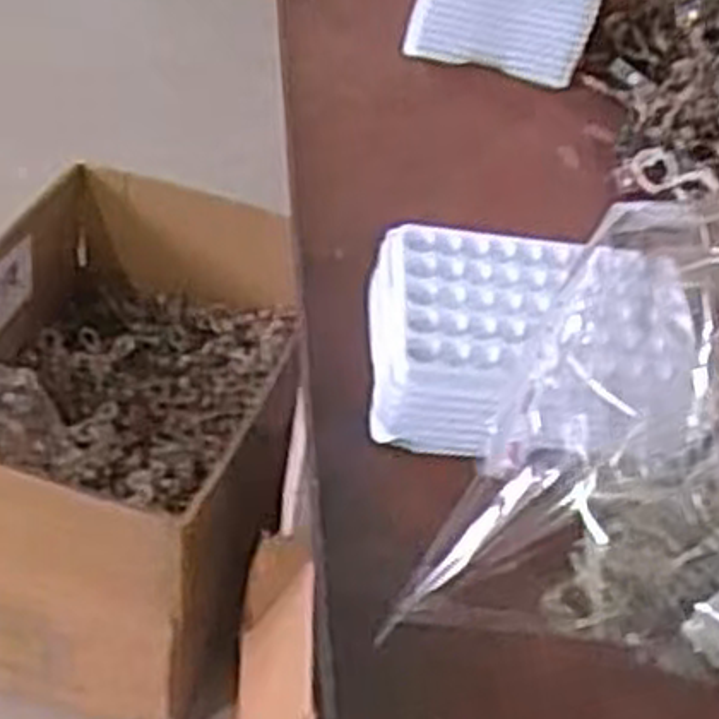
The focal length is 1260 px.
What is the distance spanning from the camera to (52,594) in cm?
103.9

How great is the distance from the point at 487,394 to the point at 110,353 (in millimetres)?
806

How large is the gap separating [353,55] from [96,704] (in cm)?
67.0

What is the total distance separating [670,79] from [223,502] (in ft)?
2.266

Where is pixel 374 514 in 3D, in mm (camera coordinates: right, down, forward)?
(6, 57, 474)

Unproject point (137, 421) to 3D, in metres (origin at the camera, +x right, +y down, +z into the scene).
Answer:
(-0.205, 0.057, 1.201)

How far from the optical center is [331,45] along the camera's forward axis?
0.712m

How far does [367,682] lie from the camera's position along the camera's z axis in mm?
421

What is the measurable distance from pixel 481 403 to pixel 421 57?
0.290 meters

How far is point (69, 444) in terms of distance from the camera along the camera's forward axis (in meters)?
1.125

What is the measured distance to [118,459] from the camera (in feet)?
3.811

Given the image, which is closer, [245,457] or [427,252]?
[427,252]

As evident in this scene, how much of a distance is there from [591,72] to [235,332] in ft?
2.160

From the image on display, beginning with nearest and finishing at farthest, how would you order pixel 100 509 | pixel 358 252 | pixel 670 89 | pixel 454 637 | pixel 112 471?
pixel 454 637, pixel 358 252, pixel 670 89, pixel 100 509, pixel 112 471

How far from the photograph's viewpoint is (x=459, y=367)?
47.8 cm

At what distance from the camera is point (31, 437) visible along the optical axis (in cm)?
109.1

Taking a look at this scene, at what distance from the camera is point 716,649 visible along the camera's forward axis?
43.3 centimetres

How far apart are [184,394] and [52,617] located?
0.286 meters

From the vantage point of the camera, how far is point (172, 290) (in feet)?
4.269

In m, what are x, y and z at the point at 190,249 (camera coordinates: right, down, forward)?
(-0.168, -0.111, 1.279)

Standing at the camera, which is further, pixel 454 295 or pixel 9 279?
pixel 9 279

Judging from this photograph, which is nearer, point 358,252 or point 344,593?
point 344,593

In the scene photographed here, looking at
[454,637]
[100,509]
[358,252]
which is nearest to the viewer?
[454,637]
